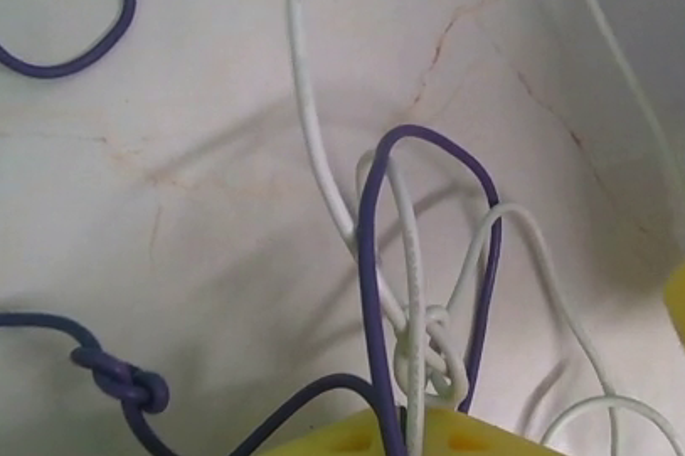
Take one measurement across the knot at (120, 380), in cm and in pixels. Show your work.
Actual size ~ 1.4 cm
Endpoints: (70, 358), (167, 400)
Apparent size = sqrt((167 - 70)**2 + (400 - 358)**2) = 106 px
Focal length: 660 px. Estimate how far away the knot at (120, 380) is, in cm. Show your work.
Distance from the camera = focal length * actual size / apparent size = 660 * 1.4 / 106 = 8.7 cm
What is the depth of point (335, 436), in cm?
8.1
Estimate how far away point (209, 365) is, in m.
0.097
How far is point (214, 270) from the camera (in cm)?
10.0
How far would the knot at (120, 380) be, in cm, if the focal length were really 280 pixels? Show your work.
Distance from the camera = focal length * actual size / apparent size = 280 * 1.4 / 106 = 3.7 cm
